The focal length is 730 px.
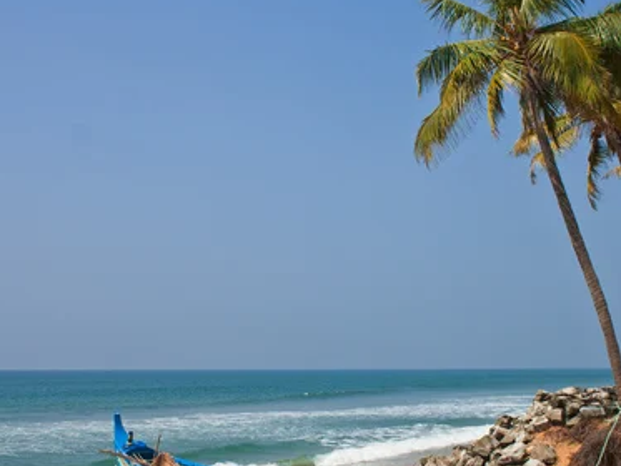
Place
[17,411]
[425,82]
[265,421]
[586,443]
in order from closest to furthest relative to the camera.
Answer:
[586,443] → [425,82] → [265,421] → [17,411]

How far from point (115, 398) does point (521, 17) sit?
65.0m

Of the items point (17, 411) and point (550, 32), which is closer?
point (550, 32)

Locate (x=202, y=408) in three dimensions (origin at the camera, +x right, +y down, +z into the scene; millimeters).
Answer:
(-8394, 13679, 56302)

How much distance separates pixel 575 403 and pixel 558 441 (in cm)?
134

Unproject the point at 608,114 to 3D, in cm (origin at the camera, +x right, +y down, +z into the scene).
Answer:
(638, -254, 1537)

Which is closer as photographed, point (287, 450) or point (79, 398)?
point (287, 450)

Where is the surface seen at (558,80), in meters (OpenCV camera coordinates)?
(5.15, -3.16, 14.99)

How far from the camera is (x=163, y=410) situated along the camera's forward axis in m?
55.6

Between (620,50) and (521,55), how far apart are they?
2855mm

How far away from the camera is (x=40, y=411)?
175 ft

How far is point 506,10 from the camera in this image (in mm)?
15771

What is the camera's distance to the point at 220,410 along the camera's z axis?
53313mm

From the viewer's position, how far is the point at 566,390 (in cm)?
1872

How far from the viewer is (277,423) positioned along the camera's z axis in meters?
40.4

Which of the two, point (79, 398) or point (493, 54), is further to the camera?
point (79, 398)

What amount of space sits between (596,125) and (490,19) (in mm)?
4893

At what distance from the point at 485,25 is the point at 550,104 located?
7.99 ft

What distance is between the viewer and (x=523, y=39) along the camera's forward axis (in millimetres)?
15711

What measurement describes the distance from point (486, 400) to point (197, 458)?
43418mm

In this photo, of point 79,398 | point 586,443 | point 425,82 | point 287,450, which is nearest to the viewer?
point 586,443

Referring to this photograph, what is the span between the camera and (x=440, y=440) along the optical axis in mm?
29826

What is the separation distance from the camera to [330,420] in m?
42.5
